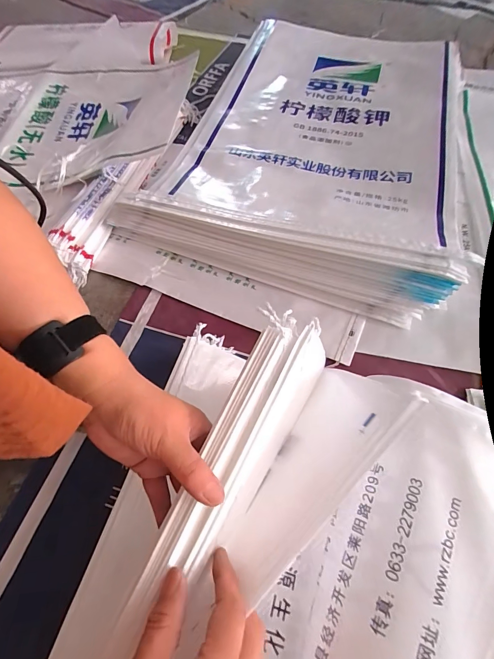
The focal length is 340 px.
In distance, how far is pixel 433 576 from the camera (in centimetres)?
29.8

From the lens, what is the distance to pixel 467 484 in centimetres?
33.4

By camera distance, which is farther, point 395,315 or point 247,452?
point 395,315

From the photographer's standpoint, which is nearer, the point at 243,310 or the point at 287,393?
the point at 287,393

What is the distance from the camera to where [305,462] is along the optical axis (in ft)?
1.07

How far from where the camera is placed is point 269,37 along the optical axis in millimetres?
898

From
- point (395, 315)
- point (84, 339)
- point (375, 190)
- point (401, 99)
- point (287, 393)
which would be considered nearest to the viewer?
point (84, 339)

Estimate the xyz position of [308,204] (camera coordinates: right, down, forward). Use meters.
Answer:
(0.106, -0.217, 0.589)

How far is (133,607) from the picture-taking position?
256 millimetres

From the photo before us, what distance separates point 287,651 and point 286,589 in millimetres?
50

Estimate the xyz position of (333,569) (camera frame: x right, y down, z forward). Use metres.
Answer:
(0.083, 0.231, 0.326)

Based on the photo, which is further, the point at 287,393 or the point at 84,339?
the point at 287,393

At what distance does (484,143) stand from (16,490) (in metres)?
1.06

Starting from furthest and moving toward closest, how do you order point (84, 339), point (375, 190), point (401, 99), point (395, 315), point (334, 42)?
point (334, 42)
point (401, 99)
point (375, 190)
point (395, 315)
point (84, 339)

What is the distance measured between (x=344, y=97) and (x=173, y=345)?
696 mm

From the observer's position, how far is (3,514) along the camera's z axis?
0.43 meters

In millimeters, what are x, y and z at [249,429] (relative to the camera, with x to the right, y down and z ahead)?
(2, 86, 292)

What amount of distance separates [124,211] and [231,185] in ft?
0.65

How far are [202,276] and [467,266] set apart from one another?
417mm

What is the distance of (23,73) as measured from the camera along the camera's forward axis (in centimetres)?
96.9

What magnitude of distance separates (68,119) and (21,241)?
761 mm

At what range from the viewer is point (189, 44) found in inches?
41.95

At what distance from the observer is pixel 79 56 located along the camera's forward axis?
0.93 metres
